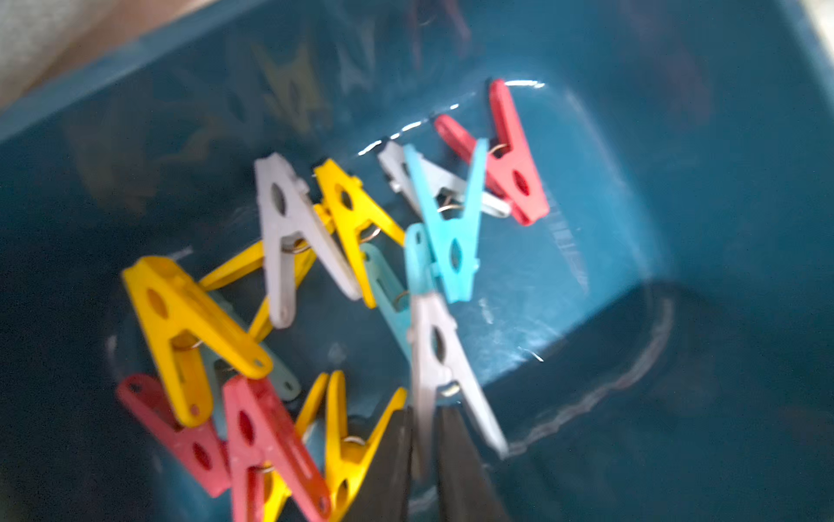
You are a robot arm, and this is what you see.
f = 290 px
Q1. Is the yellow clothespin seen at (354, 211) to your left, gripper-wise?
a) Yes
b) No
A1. a) Yes

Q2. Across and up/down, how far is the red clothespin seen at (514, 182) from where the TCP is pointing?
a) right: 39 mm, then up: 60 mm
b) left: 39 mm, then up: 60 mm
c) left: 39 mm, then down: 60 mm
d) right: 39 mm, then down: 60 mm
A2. a) right: 39 mm, then up: 60 mm

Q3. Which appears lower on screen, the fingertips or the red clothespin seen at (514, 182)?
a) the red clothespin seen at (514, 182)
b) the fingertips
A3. b) the fingertips

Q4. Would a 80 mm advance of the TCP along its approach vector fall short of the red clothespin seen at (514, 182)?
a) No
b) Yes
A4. a) No

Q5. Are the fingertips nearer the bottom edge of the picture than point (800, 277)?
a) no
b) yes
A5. b) yes

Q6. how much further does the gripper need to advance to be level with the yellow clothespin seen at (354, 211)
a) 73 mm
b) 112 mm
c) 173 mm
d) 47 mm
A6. d) 47 mm

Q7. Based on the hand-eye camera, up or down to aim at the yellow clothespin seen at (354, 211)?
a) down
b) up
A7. b) up

